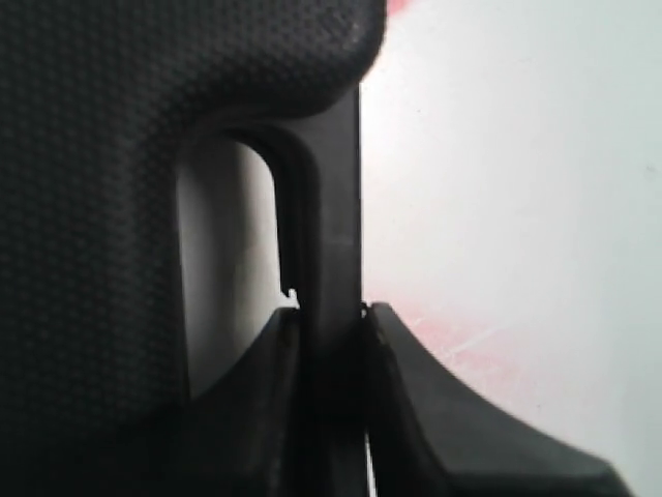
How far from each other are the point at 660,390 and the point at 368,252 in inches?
6.72

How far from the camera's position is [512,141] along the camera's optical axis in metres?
0.189

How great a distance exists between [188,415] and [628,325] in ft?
0.707

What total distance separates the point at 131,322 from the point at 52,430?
1.6 centimetres

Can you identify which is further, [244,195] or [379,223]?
[379,223]

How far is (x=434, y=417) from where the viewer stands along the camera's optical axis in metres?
0.076

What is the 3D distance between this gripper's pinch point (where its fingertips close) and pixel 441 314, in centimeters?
7.2

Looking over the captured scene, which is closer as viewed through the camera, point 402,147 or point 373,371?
point 373,371

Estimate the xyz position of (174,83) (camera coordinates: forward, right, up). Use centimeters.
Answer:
(6.7, -2.0, 1.9)

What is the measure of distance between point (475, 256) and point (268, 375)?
11.5 cm

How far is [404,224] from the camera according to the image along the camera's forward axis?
0.171 meters

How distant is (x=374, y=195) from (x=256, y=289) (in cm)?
4.9

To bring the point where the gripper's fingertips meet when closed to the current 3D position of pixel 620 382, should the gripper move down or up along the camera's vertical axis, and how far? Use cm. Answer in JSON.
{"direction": "down", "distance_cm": 3.7}

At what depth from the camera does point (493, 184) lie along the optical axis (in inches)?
7.34

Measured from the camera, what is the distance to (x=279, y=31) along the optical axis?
69 millimetres

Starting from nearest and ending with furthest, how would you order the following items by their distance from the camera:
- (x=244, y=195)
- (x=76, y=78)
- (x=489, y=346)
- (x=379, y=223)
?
(x=76, y=78), (x=244, y=195), (x=379, y=223), (x=489, y=346)

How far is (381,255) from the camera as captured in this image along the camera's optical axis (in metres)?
0.168

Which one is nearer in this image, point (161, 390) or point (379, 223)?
point (161, 390)

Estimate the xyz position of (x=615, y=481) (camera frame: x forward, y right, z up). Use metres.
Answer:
(0.053, 0.030, -0.027)

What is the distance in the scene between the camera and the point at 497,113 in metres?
0.185

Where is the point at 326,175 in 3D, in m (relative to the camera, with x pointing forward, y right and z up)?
(0.095, -0.001, 0.009)

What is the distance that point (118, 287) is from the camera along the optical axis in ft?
0.224

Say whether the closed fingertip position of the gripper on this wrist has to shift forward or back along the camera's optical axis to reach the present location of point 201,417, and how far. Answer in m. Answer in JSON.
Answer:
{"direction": "back", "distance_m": 0.050}

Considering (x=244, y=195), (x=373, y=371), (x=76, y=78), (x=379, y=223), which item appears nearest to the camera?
(x=76, y=78)

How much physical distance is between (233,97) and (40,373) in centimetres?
4.4

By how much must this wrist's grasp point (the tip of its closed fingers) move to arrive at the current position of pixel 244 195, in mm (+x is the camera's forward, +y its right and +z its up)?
(26, -26, 41)

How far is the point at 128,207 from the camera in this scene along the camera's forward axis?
6.8 centimetres
